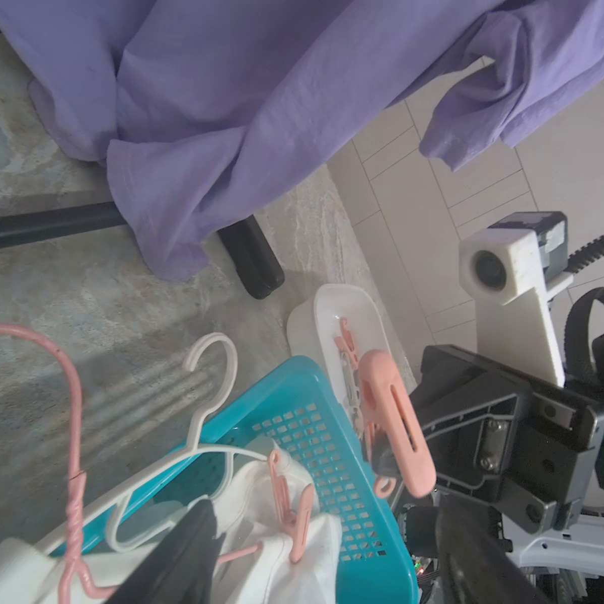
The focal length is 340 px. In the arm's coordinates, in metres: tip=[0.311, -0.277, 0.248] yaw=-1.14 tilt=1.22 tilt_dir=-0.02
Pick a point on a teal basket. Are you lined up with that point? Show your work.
Teal basket: pixel (290, 409)
Where the gripper would land if lowered vertically: (131, 520)
Offset right in the image ≈ 0.136 m
Offset up in the image ≈ 0.089 m
Image right, in the arm's axes = (cos(yaw), sin(yaw)) = (cos(-1.14), sin(-1.14)) = (0.418, -0.909)
Image up, in the arm's axes = (-sin(yaw), cos(yaw)) = (0.909, 0.418)
Move = offset right · image right + offset up · image up = 0.136 · (0.418, -0.909) + 0.089 · (0.909, 0.418) = (0.138, -0.086) m
New position = tip + move = (0.311, -0.277) + (0.138, -0.086) = (0.449, -0.363) m
Length of the move = √(0.138² + (-0.086)²) = 0.163 m
Lined up (within 0.02 m)? 0.163 ≥ 0.02, so no
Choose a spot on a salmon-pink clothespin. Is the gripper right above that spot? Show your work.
Salmon-pink clothespin: pixel (294, 521)
Where the gripper would land if lowered vertically: (131, 520)
Offset right in the image ≈ 0.128 m
Offset up in the image ≈ 0.003 m
Image right, in the arm's axes = (cos(yaw), sin(yaw)) = (cos(-1.14), sin(-1.14)) = (0.418, -0.909)
Image up, in the arm's axes = (-sin(yaw), cos(yaw)) = (0.909, 0.418)
Move = offset right · image right + offset up · image up = 0.128 · (0.418, -0.909) + 0.003 · (0.909, 0.418) = (0.056, -0.115) m
New position = tip + move = (0.311, -0.277) + (0.056, -0.115) = (0.367, -0.392) m
Length of the move = √(0.056² + (-0.115)²) = 0.128 m
Lined up (within 0.02 m)? 0.128 ≥ 0.02, so no
